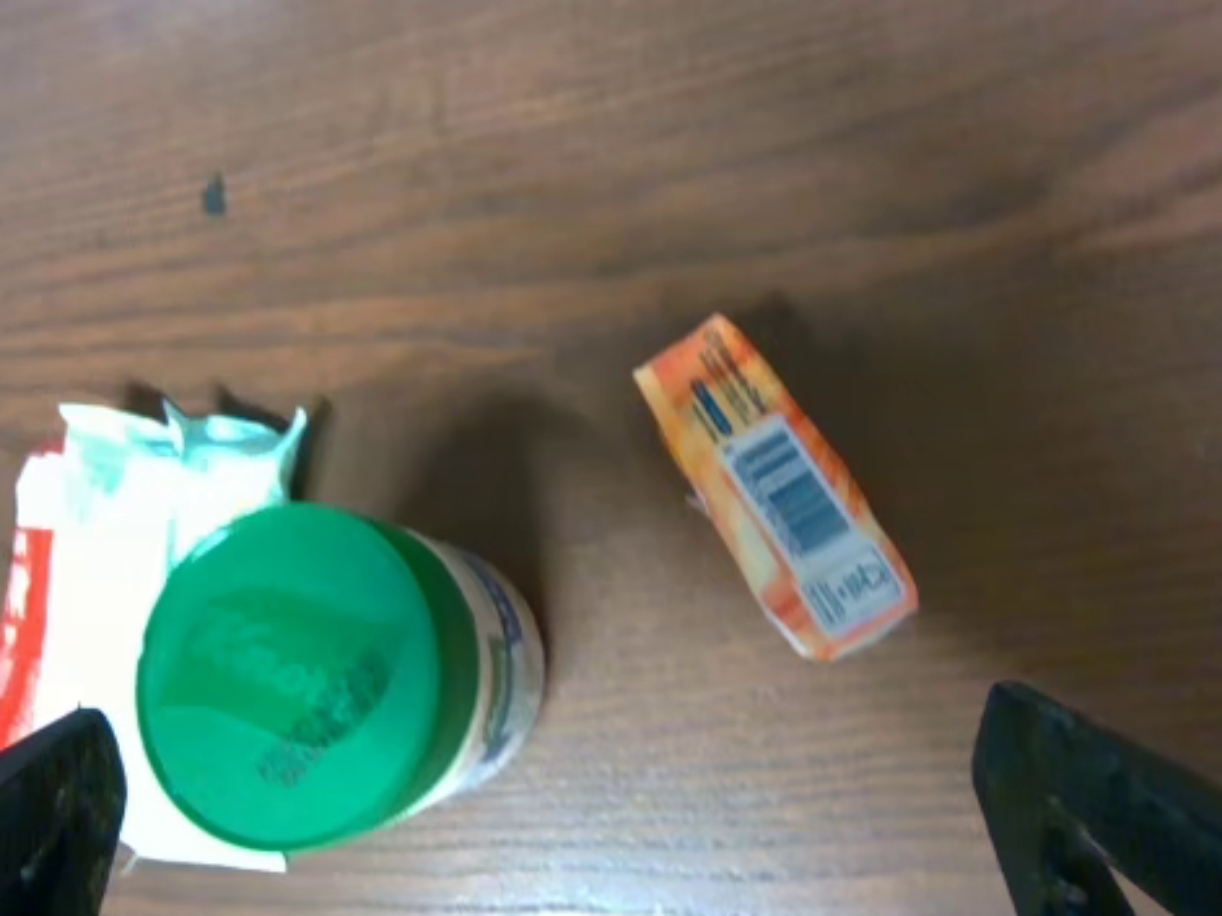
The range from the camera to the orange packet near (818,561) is 16.9 centimeters.
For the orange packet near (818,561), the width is 2.9 centimeters.
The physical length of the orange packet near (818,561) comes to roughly 7.3 centimeters.
